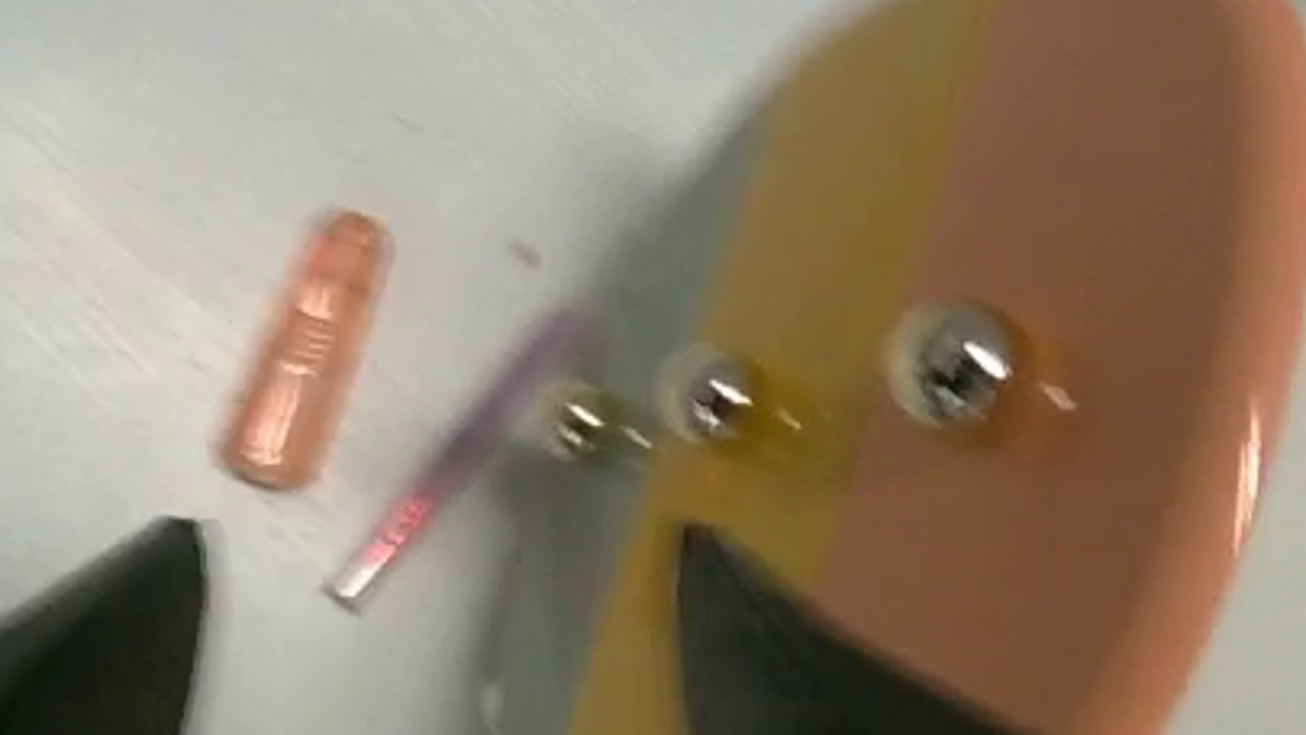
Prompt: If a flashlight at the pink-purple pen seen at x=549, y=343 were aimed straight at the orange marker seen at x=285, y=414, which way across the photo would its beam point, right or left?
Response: Left

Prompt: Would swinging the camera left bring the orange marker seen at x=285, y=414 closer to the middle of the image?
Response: Yes

